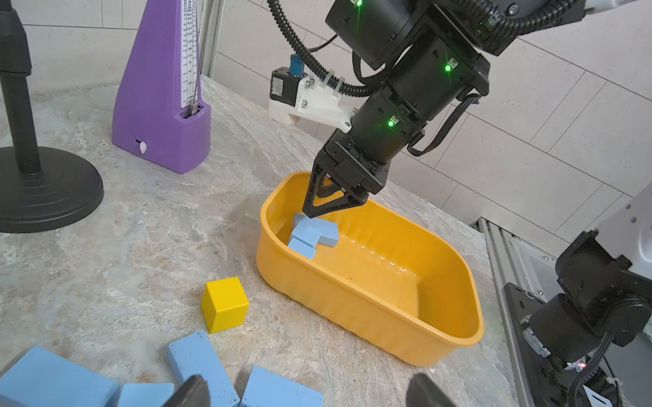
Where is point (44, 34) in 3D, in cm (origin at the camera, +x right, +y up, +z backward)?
(-38.4, 21.6, -39.9)

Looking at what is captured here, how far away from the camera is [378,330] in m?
0.28

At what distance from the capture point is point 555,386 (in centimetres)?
34.4

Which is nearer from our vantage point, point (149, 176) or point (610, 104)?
point (149, 176)

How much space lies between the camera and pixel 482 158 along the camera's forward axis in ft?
2.00

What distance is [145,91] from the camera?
335mm

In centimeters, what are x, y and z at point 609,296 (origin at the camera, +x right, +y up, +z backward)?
(28.3, -8.7, -32.0)

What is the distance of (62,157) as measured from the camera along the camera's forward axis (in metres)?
0.30

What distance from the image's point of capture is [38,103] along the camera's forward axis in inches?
14.73

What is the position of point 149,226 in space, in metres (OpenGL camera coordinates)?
(-0.178, -0.022, -0.298)

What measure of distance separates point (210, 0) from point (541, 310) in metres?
0.77

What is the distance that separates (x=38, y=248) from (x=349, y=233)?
0.32m

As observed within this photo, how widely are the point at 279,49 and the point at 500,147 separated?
478 millimetres

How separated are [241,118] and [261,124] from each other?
0.04 meters

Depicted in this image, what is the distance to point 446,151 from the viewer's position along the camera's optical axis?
0.62m

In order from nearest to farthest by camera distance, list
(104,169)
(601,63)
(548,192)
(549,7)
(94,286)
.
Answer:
(549,7), (94,286), (104,169), (601,63), (548,192)

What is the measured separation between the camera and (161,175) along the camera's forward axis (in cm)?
35.8

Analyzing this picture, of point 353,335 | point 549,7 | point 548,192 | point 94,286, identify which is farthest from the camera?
point 548,192

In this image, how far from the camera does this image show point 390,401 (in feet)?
0.86

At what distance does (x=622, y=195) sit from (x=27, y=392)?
81.4 cm

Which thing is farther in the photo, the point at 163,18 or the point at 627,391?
the point at 627,391

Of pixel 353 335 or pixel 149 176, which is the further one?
pixel 149 176

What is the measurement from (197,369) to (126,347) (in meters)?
0.06
